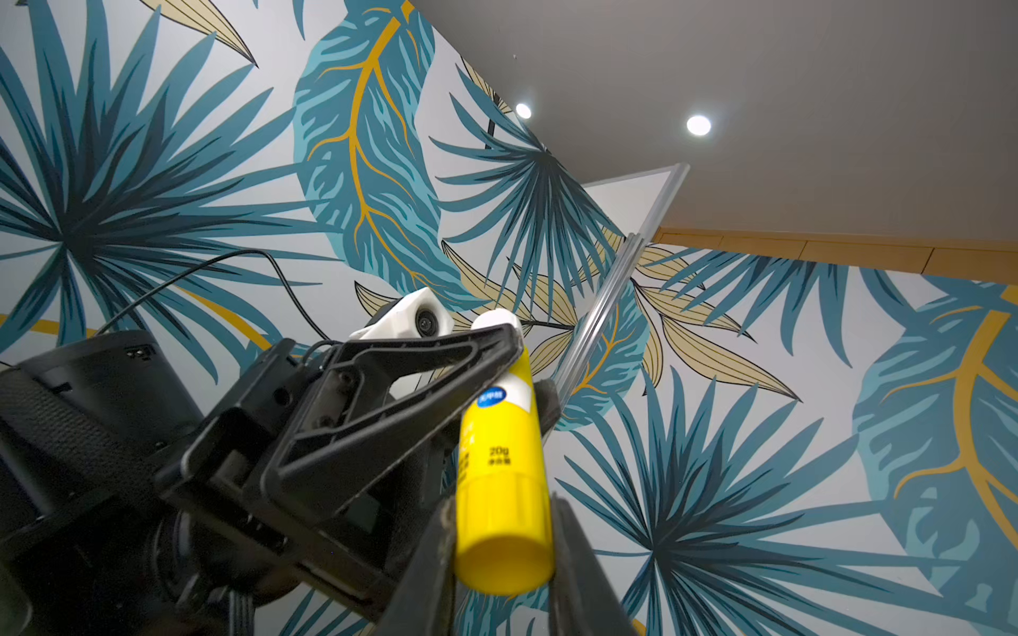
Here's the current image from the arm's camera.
the yellow glue stick aperture needed: 0.02 m.
